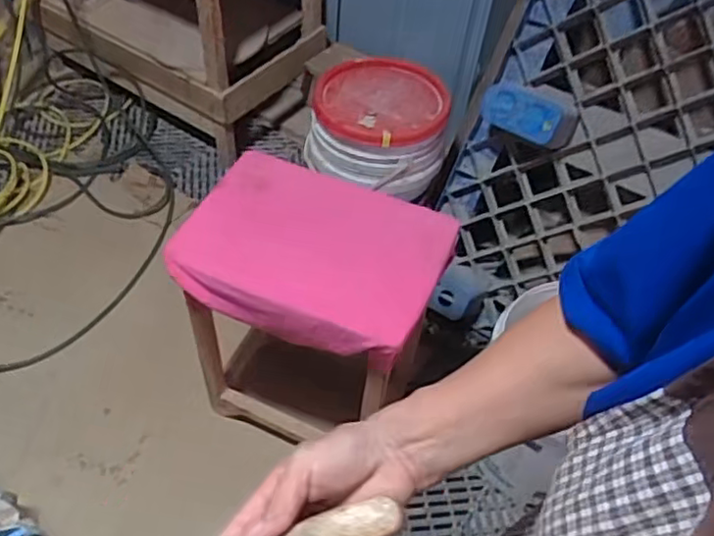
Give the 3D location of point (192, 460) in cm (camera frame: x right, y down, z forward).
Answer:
(-35.6, 41.6, 136.7)

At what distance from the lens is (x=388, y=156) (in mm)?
1427

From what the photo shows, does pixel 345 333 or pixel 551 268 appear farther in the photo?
pixel 551 268

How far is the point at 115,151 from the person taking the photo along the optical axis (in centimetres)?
197.9

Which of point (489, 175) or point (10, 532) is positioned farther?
point (489, 175)

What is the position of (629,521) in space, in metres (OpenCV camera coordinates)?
(0.113, 0.106, 0.276)

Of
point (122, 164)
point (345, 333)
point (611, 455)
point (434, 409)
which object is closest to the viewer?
point (611, 455)

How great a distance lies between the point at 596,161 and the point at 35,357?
133.2 centimetres

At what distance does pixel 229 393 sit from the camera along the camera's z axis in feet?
4.483

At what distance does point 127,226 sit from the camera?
1.791 meters

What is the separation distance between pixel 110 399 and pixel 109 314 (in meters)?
0.201

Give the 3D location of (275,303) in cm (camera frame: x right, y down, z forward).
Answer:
(-12.5, 5.4, 97.4)

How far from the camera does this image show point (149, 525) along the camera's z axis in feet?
4.171

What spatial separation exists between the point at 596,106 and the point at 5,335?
1441 millimetres

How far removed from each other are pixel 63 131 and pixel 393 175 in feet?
3.825

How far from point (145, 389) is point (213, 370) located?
0.186m

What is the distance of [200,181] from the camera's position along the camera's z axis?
74.08 inches

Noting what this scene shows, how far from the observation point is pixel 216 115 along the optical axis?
1.786 metres

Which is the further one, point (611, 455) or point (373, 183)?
point (373, 183)

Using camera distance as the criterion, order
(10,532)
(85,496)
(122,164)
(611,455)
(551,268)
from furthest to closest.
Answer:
(122,164), (551,268), (85,496), (10,532), (611,455)

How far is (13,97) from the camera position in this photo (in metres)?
2.027

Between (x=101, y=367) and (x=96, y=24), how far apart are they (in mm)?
986

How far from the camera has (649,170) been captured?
4.704 ft
